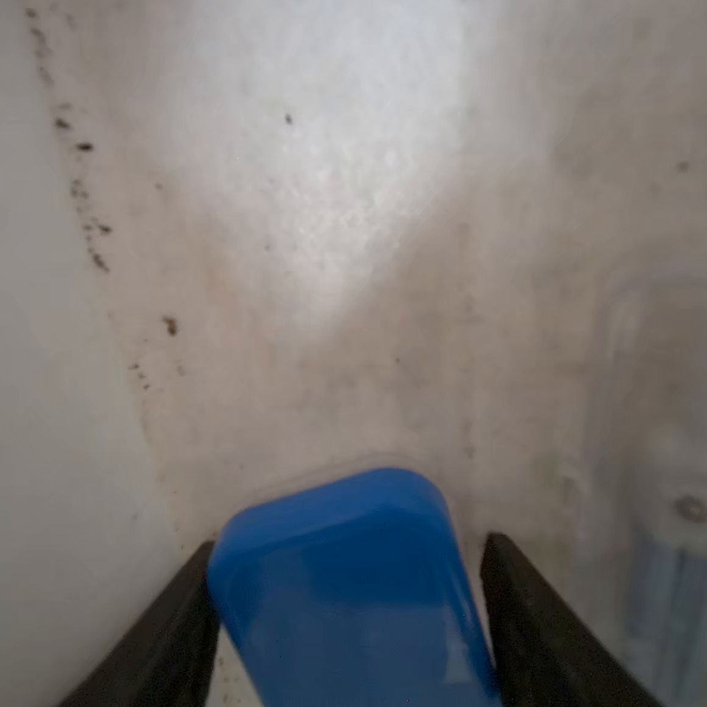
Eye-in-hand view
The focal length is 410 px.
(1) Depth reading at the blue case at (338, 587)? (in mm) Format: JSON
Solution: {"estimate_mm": 85}
